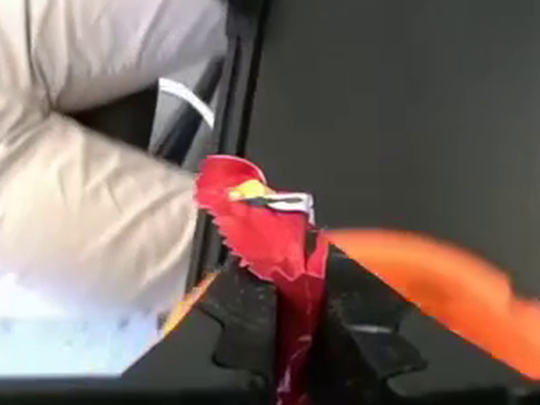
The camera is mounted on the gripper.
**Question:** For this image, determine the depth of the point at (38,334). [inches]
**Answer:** 49.2 inches.

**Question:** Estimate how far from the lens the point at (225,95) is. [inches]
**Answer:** 15.0 inches.

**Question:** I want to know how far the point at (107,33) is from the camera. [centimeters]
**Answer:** 63.7 centimeters.

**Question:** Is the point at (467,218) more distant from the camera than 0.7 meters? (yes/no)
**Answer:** No.

